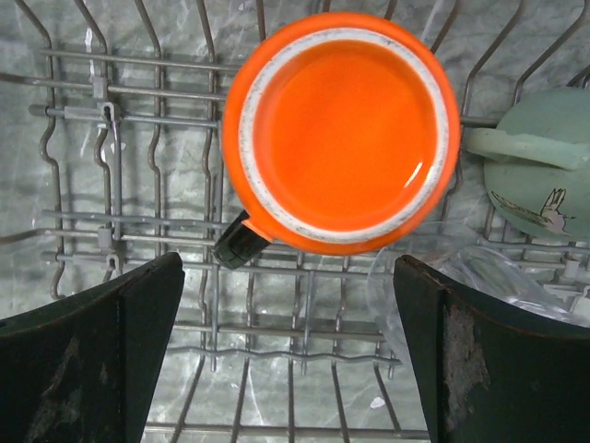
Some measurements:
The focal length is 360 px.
### Which of the black handle or the mint-green mug would come nearer the other if slid rightward in the camera's view?
the black handle

### Counting the mint-green mug and the black handle, how many lie further right in the image than the black handle: one or none?
one

### Which of the mint-green mug or the black handle has the larger y coordinate if y increases downward in the image?
the black handle

